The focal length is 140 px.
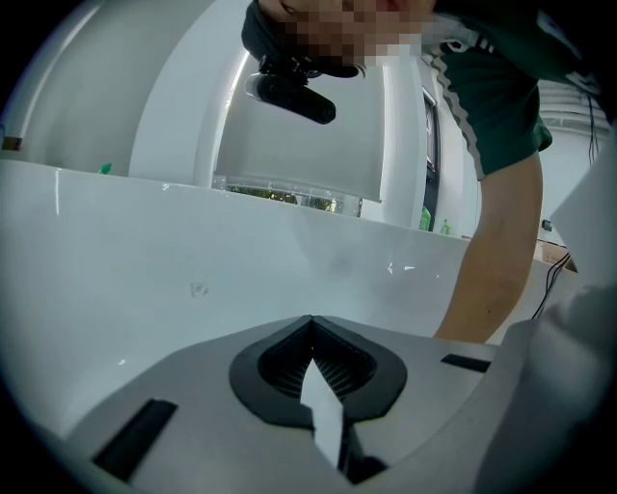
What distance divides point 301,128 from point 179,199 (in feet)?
1.737

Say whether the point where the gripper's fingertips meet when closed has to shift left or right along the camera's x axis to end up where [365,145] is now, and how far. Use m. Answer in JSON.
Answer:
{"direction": "right", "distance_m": 0.274}

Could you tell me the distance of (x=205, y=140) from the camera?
30.2 cm

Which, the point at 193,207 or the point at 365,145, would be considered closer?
the point at 193,207

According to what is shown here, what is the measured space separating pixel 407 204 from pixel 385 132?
0.433m

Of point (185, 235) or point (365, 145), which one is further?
point (365, 145)

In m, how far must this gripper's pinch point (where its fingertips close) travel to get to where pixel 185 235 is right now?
0.267

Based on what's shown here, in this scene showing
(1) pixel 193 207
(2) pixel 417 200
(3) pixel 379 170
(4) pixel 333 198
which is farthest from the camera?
(4) pixel 333 198

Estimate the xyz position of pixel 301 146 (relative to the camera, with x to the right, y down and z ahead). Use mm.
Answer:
(-29, -402, 512)

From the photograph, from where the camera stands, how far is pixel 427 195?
108.3 centimetres

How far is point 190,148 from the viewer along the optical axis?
0.258m

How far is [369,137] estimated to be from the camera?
0.604 m

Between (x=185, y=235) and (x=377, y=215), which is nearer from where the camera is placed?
(x=185, y=235)

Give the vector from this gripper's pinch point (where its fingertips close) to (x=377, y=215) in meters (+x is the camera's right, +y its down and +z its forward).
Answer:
(0.372, -0.227, 0.642)

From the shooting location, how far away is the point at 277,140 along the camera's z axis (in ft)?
1.562

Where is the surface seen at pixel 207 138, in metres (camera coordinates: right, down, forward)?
(-0.288, -0.311, 0.309)

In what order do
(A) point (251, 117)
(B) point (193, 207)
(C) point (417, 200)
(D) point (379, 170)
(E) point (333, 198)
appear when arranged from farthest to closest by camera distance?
(E) point (333, 198) > (D) point (379, 170) > (C) point (417, 200) > (A) point (251, 117) > (B) point (193, 207)

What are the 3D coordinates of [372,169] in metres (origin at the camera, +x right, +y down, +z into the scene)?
(0.322, -0.392, 0.648)

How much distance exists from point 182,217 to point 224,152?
1.187ft

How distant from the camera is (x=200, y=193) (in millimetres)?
211

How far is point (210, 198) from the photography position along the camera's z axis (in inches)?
8.66

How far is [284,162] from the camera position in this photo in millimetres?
508

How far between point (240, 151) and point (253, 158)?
2.07 inches

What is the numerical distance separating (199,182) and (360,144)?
2.263ft

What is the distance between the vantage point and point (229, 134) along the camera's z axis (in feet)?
1.347

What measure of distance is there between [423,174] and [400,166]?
4.68 inches
